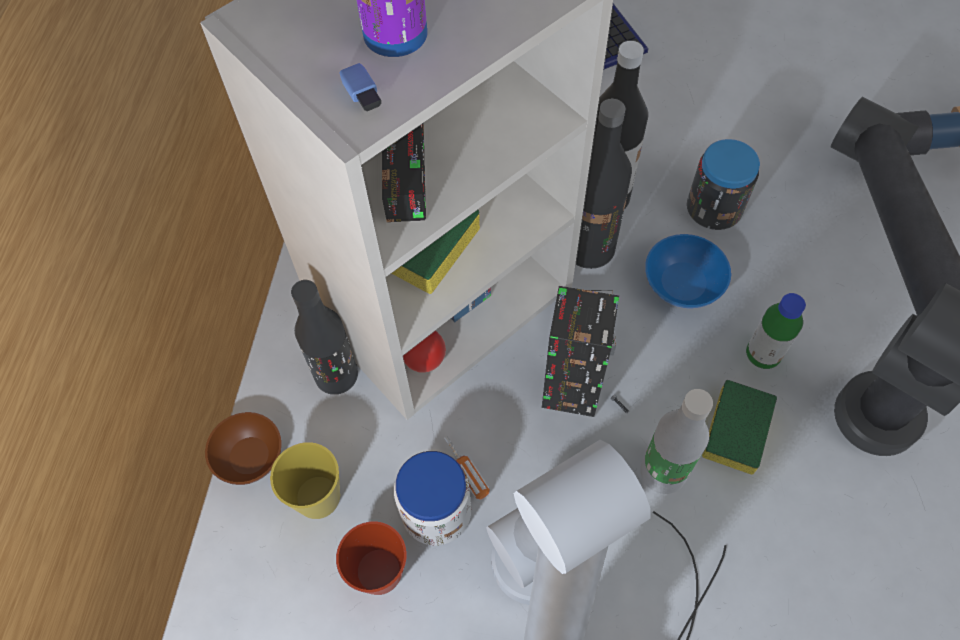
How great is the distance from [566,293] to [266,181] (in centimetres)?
36.1

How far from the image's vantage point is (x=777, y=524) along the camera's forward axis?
1122mm

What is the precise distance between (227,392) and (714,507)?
88.1 centimetres

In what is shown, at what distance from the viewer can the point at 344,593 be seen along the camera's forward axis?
1.092 meters

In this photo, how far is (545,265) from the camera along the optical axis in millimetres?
1279

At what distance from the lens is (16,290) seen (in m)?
0.939

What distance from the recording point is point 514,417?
1.197m

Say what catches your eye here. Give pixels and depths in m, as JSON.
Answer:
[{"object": "sponge", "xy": [740, 427], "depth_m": 1.151}, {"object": "plug", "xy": [360, 86], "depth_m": 0.737}]

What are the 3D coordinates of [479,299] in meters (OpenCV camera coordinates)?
(-0.001, -0.029, 1.251)

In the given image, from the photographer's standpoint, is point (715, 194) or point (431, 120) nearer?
point (431, 120)

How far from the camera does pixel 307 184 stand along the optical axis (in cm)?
84.5

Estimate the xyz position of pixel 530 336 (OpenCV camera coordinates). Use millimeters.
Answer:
(71, 23, 1253)

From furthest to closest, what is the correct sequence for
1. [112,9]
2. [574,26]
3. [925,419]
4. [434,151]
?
[925,419]
[112,9]
[434,151]
[574,26]

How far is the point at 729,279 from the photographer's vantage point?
1249mm

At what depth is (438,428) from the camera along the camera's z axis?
1.191m

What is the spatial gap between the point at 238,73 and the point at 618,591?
2.398 ft

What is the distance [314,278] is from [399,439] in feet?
0.810

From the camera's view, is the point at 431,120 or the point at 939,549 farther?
the point at 939,549
